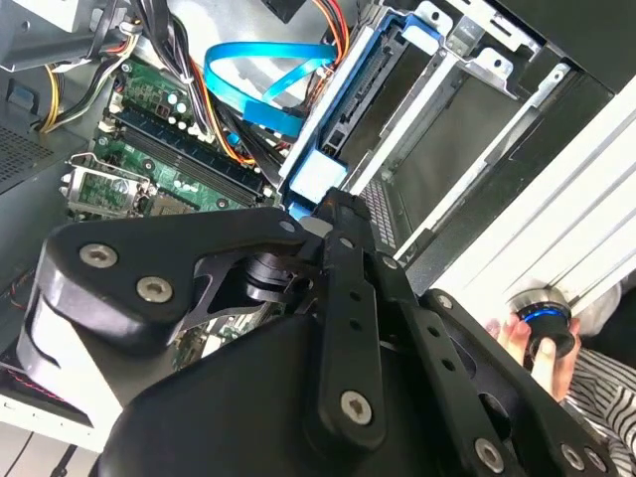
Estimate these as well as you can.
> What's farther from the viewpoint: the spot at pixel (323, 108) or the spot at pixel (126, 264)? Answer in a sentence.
I think the spot at pixel (323, 108).
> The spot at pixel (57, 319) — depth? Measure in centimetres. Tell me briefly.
Looks like 6.6 centimeters.
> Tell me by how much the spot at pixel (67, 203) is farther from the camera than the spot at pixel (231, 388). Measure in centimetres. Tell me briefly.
Around 31.9 centimeters deeper.
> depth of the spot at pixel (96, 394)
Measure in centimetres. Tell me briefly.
6.4 centimeters, roughly.
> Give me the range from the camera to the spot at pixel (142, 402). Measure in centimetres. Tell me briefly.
About 5.6 centimeters.
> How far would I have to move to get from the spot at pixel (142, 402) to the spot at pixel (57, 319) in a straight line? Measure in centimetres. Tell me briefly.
Looks like 2.4 centimeters.
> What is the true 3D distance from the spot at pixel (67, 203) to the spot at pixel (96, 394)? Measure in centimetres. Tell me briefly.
Close to 38.6 centimeters.
